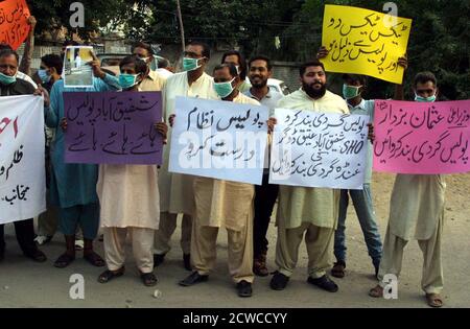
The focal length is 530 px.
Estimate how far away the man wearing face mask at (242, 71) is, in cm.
488.7
